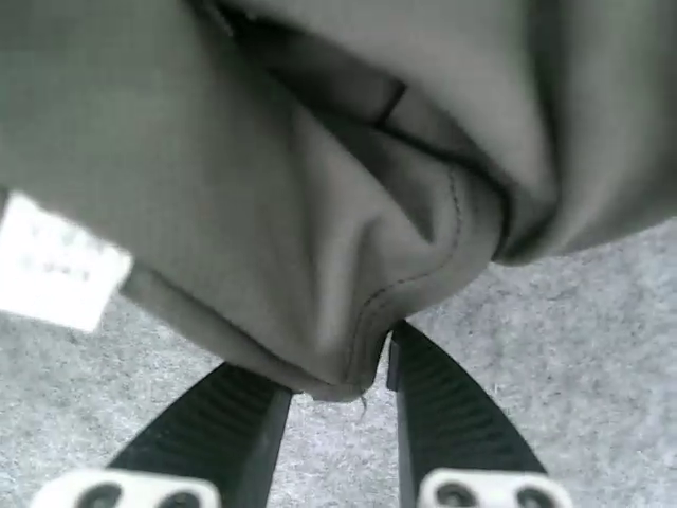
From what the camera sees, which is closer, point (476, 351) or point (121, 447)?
point (476, 351)

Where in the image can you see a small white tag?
(58, 266)

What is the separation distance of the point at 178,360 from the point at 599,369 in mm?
139

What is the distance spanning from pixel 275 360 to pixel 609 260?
0.320 feet

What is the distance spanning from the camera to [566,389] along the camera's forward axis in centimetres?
16.0

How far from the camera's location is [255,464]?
86mm

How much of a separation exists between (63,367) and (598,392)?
0.595 ft

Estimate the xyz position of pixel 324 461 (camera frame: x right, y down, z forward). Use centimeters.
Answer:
(-1.0, 7.9, 18.2)

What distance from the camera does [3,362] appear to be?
16.4 cm

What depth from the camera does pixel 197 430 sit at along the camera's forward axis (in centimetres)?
8.9

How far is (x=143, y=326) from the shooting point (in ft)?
0.508

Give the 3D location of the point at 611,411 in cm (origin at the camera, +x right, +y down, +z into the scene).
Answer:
(9.0, 5.4, 16.4)

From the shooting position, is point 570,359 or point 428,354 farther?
point 570,359

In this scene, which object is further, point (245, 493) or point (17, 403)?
point (17, 403)

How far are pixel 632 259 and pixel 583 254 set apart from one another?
0.046 ft

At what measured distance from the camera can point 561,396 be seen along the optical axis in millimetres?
162

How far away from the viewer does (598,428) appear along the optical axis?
0.550ft

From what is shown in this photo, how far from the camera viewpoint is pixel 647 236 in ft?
0.436
